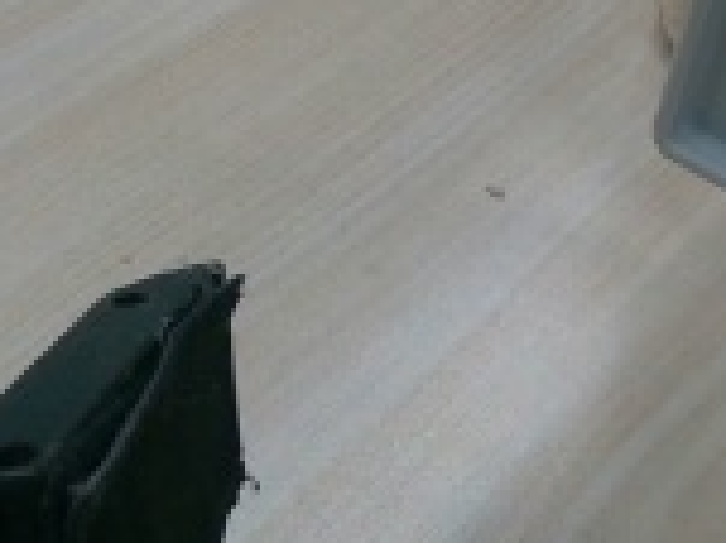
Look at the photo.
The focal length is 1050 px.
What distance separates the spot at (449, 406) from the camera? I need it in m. 0.152m
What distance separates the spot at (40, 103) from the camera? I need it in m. 0.191m
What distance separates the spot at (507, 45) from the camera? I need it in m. 0.195m
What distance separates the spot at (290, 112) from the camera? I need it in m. 0.187m
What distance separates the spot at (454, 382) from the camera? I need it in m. 0.154m
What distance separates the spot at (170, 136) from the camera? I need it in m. 0.185m
